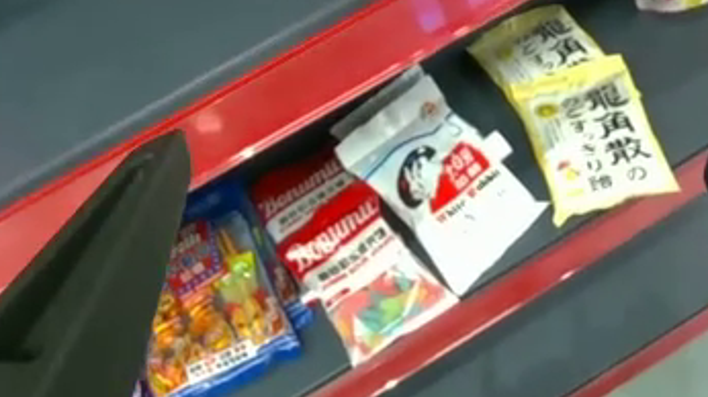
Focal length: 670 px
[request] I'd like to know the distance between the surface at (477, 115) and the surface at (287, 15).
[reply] 47.7 centimetres
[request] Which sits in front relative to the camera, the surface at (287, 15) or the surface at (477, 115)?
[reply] The surface at (287, 15)
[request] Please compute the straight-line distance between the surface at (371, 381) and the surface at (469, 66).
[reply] 40.3 centimetres
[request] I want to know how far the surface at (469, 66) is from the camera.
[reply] 84.6 centimetres
